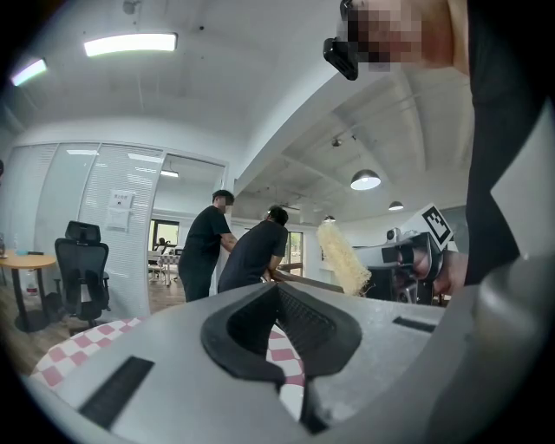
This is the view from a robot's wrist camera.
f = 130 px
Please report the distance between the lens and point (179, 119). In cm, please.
148 cm

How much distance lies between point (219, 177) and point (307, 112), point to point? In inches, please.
65 in

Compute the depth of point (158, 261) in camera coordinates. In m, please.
2.51 m

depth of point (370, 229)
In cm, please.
459 cm

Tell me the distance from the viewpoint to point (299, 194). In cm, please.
525 cm

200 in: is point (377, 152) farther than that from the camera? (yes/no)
no

